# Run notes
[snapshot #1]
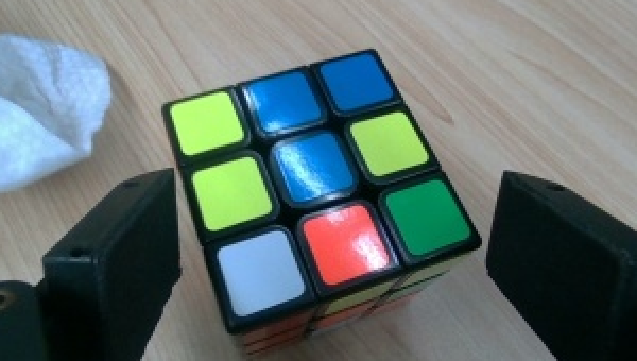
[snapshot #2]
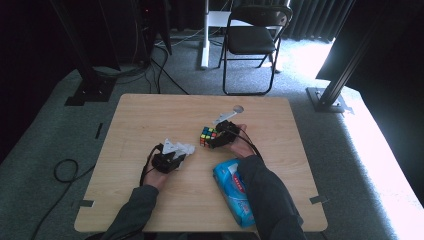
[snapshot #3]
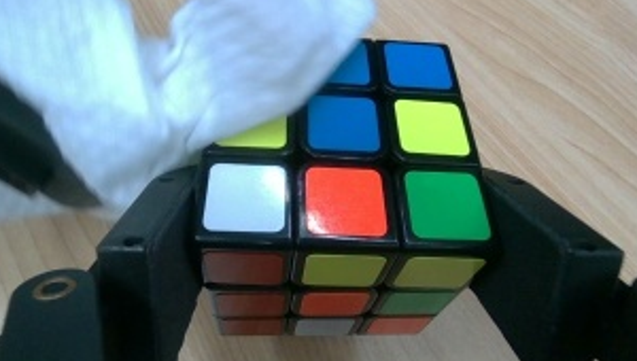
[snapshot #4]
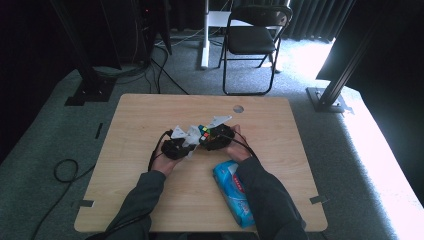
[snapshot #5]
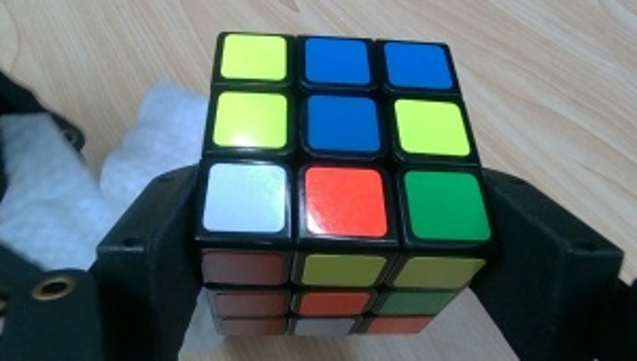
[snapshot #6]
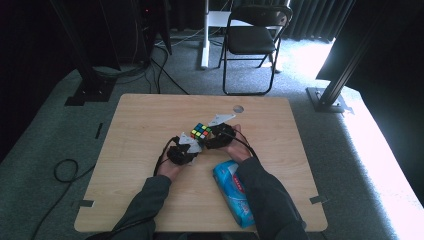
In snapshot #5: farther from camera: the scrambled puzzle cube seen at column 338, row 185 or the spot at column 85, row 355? the scrambled puzzle cube seen at column 338, row 185
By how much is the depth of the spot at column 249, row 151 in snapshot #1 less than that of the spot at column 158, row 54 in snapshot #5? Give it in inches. 6.4 inches
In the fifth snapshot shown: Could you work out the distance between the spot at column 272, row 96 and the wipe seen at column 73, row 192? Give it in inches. 3.0 inches
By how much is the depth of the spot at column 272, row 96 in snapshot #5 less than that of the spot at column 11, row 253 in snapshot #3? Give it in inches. 2.8 inches
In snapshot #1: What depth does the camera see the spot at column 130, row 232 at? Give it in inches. 2.8 inches
